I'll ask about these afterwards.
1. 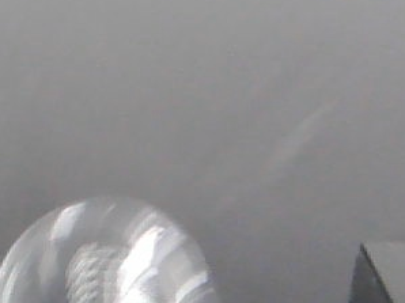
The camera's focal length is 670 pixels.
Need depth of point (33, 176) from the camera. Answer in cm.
23.3
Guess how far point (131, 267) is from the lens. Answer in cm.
26.2
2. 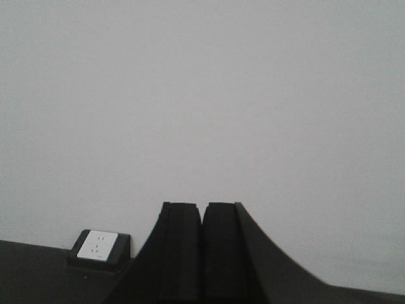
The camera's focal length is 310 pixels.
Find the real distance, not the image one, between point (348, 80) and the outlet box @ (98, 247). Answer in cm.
77.0
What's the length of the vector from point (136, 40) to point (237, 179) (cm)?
44.4
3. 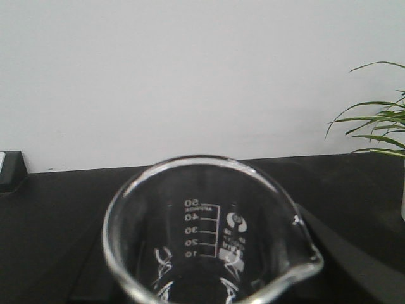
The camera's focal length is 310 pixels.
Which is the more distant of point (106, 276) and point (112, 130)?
point (112, 130)
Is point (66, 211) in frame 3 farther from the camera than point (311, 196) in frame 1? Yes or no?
Yes
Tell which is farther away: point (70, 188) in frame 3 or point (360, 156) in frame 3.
point (360, 156) in frame 3
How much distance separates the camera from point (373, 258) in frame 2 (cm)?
78.6
